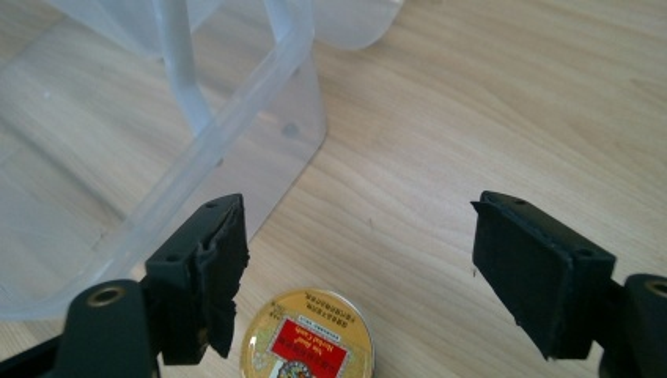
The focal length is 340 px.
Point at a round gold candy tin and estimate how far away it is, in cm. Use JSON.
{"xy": [307, 342], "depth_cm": 17.7}
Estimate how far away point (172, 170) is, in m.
0.133
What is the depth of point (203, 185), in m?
0.165
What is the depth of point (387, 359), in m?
0.189
